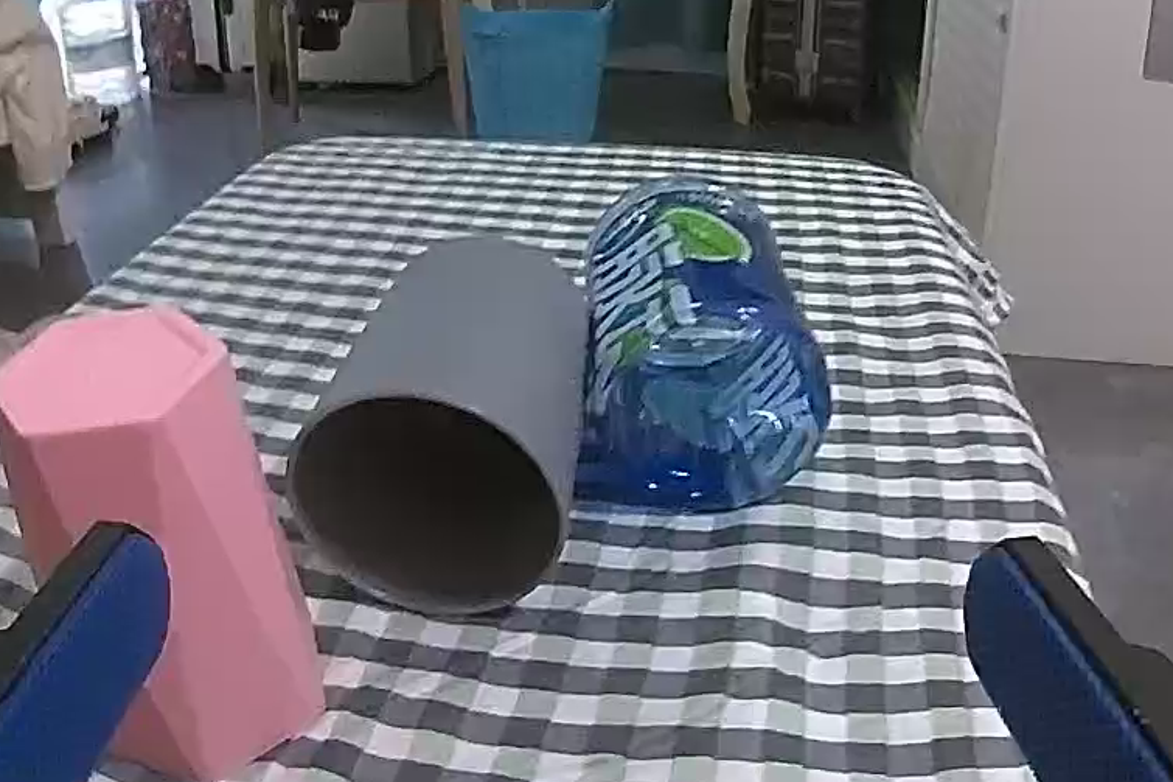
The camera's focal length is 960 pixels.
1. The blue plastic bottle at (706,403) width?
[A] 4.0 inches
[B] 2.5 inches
B
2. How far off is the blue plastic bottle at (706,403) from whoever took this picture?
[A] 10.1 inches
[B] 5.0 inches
A
